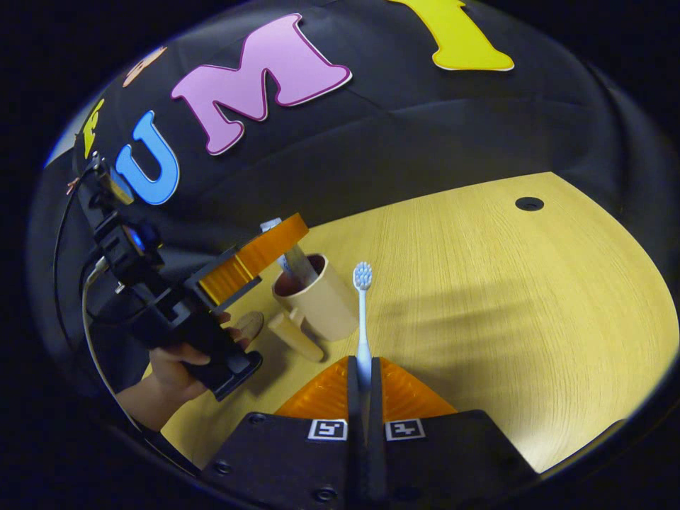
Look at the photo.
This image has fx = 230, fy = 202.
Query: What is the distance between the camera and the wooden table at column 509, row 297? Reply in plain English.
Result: Measured from the camera, the wooden table at column 509, row 297 is 18.7 centimetres away.
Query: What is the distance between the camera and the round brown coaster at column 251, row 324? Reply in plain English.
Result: Measured from the camera, the round brown coaster at column 251, row 324 is 37.7 centimetres away.
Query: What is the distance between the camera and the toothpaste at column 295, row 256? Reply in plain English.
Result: Measured from the camera, the toothpaste at column 295, row 256 is 24.9 centimetres away.
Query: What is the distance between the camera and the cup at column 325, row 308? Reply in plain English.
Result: Measured from the camera, the cup at column 325, row 308 is 23.7 centimetres away.
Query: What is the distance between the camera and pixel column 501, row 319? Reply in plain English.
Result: Measured from the camera, pixel column 501, row 319 is 17.5 centimetres away.
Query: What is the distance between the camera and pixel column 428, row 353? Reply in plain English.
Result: Measured from the camera, pixel column 428, row 353 is 19.2 centimetres away.
